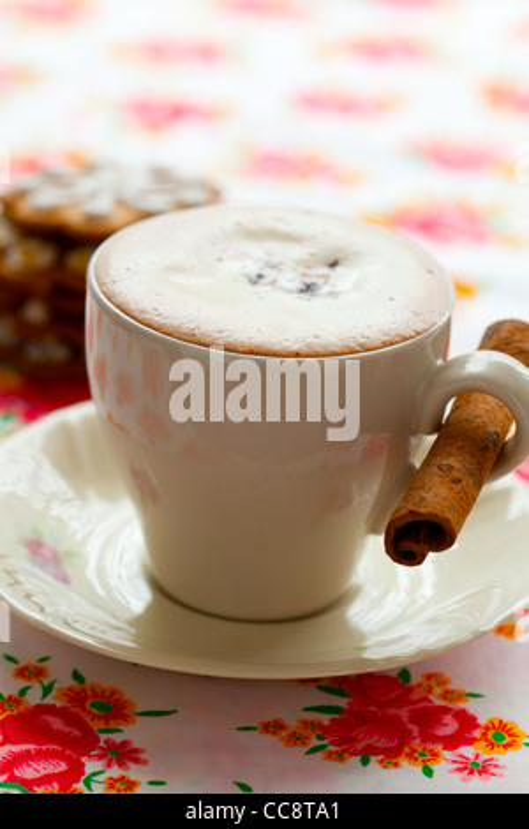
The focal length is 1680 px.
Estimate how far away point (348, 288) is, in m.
0.366
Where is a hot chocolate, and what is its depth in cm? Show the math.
Location: (274, 279)
Endpoints: (94, 265), (447, 297)
Size in pixels = √((447 − 94)² + (297 − 265)²) = 354 px
Real size ≈ 7.7 cm
Depth = focal length × real size / size in pixels = 1680 × 7.7 / 354 = 36.5 cm
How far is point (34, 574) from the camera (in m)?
0.376
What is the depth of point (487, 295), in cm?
51.4
